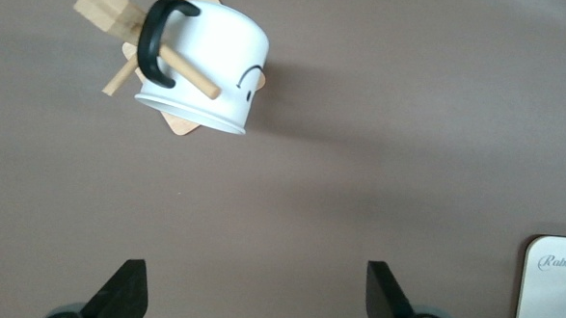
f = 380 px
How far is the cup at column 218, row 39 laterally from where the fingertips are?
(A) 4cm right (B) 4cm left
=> (B)
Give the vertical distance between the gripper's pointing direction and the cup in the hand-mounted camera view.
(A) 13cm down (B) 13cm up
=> (B)
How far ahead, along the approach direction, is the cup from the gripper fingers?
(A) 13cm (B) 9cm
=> (A)
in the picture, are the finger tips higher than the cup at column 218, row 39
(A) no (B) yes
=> (A)
